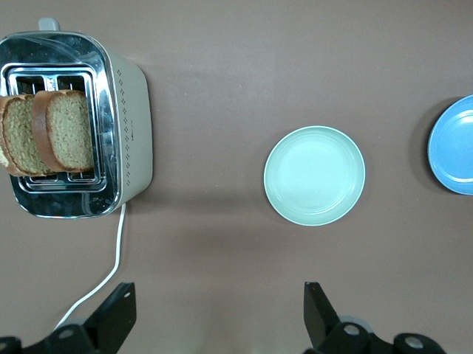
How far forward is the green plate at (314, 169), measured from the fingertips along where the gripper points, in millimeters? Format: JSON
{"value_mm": 413}
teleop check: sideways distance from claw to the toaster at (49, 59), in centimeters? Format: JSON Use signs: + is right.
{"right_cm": -23.1}
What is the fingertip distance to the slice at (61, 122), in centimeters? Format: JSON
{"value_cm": 31.4}
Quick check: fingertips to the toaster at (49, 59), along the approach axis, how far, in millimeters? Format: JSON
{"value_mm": 215}
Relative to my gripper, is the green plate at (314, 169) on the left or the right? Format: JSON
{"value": "right"}
